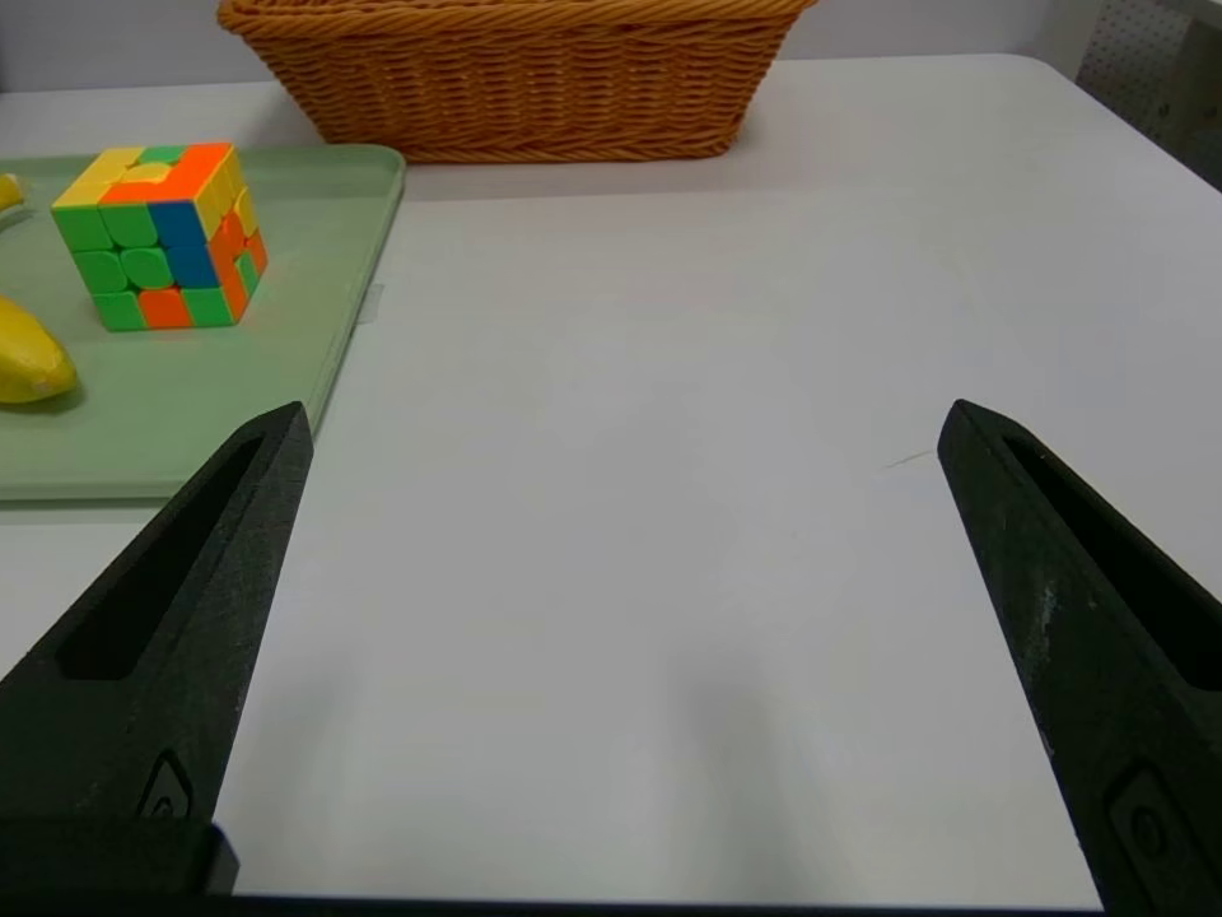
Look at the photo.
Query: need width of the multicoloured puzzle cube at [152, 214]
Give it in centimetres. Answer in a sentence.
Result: To grasp the multicoloured puzzle cube at [152, 214], the gripper must open about 7.4 cm.
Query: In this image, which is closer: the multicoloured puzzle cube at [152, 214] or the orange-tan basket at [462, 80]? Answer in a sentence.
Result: Looking at the multicoloured puzzle cube at [152, 214] and the orange-tan basket at [462, 80], the camera sits closer to the multicoloured puzzle cube.
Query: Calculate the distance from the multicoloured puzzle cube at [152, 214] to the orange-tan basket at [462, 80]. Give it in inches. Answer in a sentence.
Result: The distance from the multicoloured puzzle cube at [152, 214] to the orange-tan basket at [462, 80] is 7.1 in.
